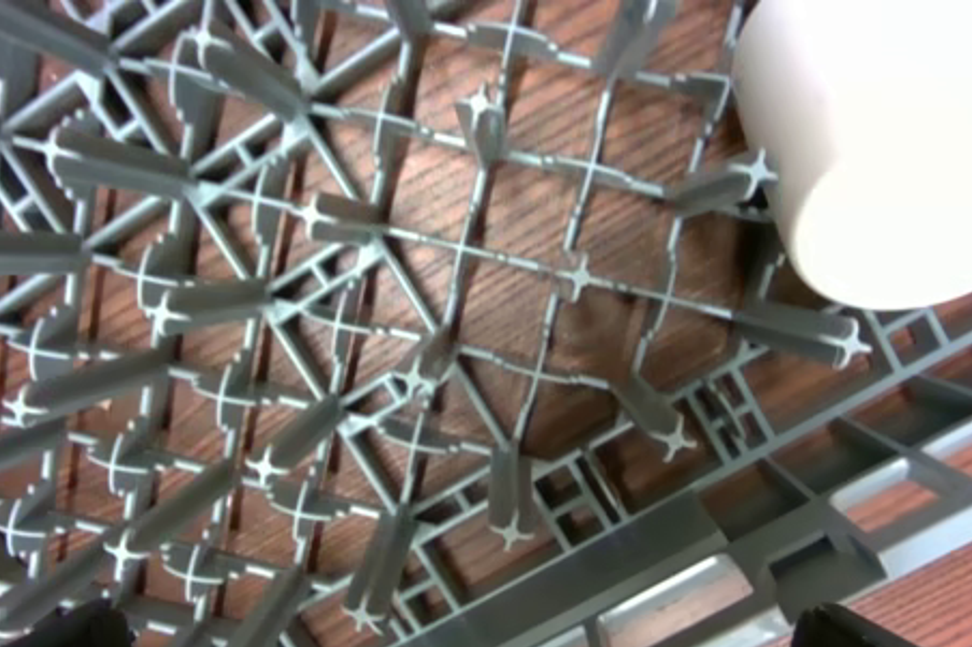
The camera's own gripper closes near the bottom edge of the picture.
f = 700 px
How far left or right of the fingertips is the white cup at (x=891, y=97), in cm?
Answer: right: 9.9 centimetres
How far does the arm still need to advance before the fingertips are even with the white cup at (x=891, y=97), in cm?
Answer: 10.2 centimetres
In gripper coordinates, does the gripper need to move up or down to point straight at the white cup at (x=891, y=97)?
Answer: up
